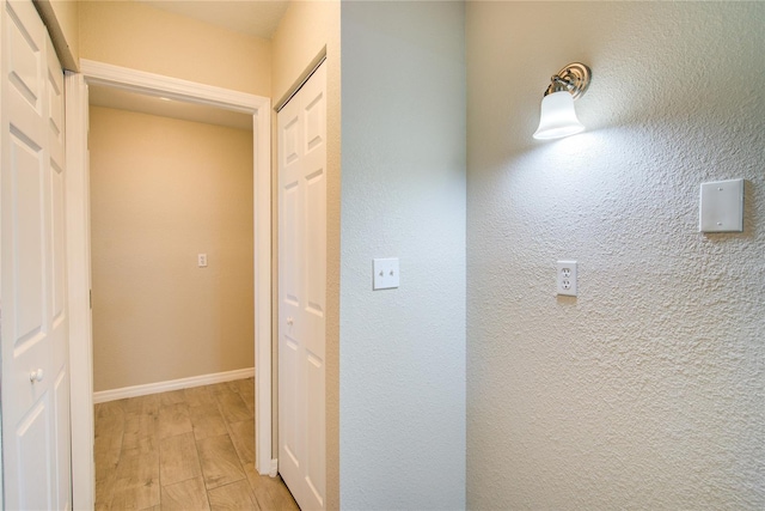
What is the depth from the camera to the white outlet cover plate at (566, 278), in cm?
105.0
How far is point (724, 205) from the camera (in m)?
0.75
